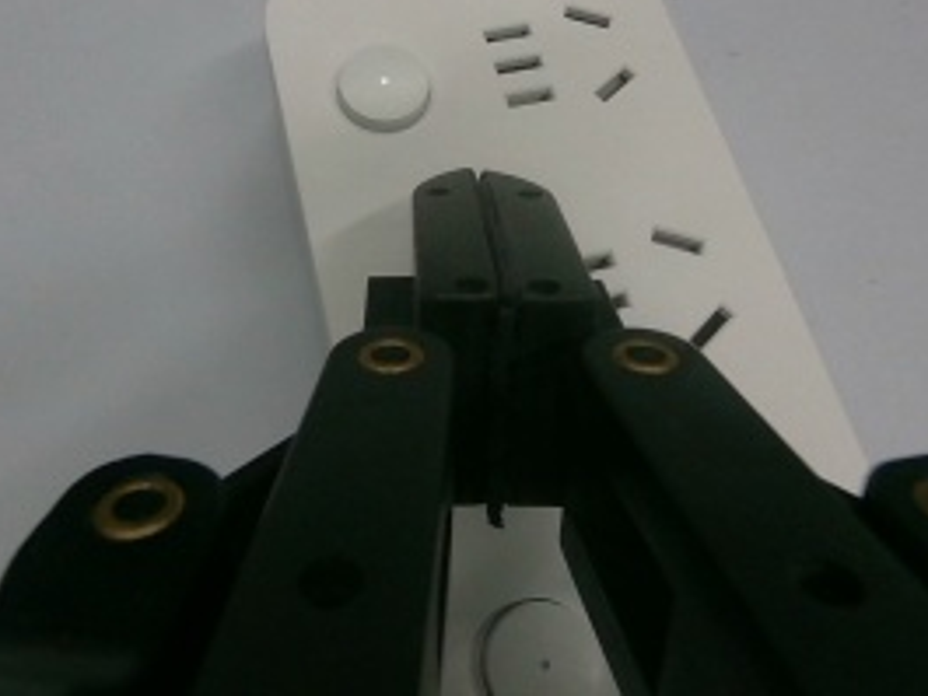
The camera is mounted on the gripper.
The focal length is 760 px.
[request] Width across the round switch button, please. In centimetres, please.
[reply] Looks like 1.4cm.
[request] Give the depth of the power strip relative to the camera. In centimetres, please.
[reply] The power strip sits about 12.6cm away.
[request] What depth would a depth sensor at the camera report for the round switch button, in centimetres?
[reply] Roughly 12.1cm from the viewpoint.
